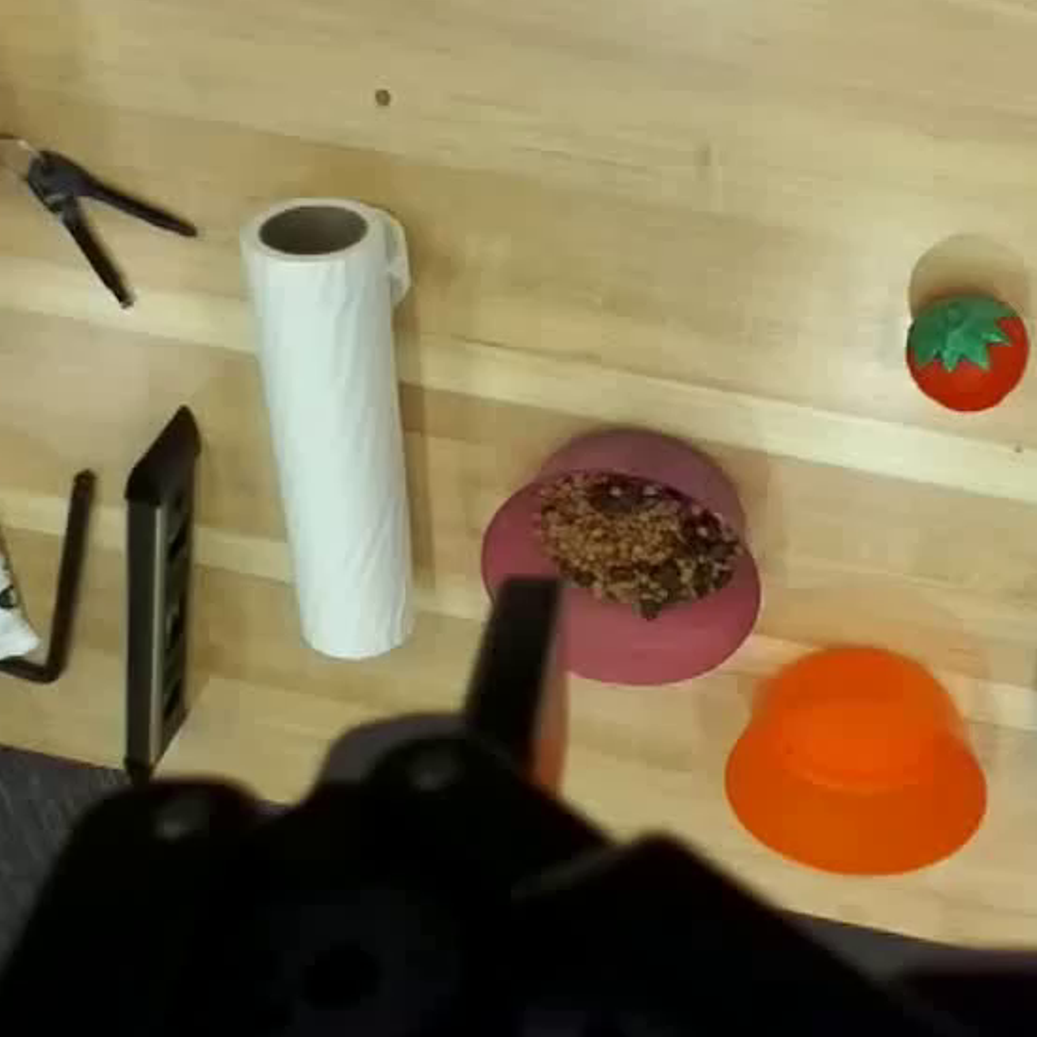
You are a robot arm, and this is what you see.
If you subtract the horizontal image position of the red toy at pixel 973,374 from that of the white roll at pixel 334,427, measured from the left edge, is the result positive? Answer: No.
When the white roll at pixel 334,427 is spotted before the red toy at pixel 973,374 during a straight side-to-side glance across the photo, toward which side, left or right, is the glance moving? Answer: Right.
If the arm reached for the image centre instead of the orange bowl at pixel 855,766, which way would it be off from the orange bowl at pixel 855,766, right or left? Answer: Left.
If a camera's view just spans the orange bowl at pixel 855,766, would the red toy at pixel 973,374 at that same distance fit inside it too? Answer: Yes.
